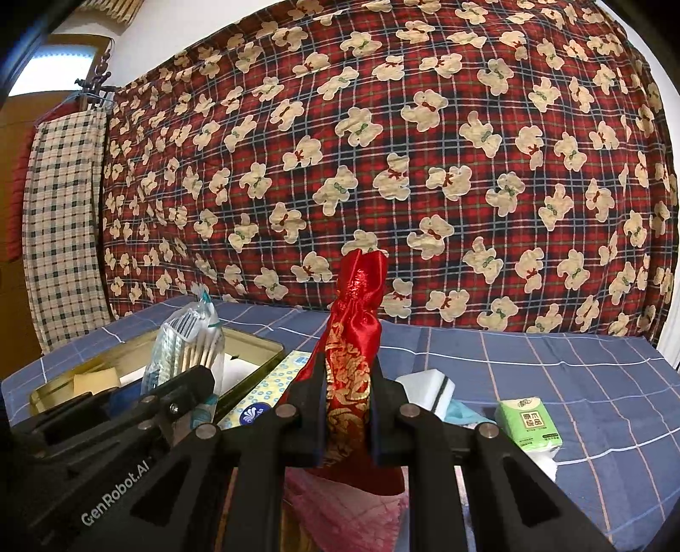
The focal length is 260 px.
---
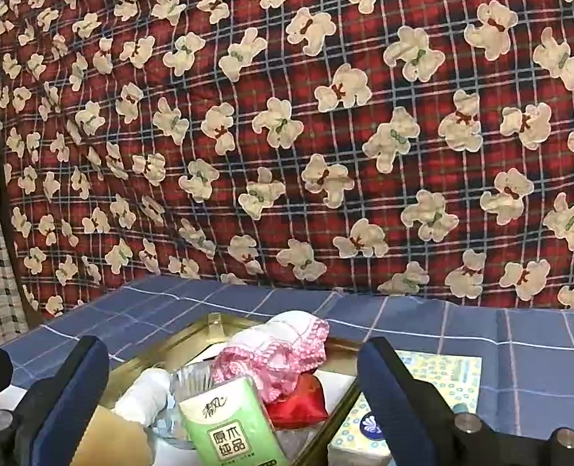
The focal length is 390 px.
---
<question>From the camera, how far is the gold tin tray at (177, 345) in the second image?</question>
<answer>Roughly 384 mm.</answer>
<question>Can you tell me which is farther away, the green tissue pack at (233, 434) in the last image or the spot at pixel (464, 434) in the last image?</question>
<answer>The green tissue pack at (233, 434) in the last image.</answer>
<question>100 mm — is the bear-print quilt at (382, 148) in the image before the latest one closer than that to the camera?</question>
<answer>Nope.</answer>
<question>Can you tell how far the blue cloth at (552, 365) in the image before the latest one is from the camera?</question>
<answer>Roughly 276 mm.</answer>
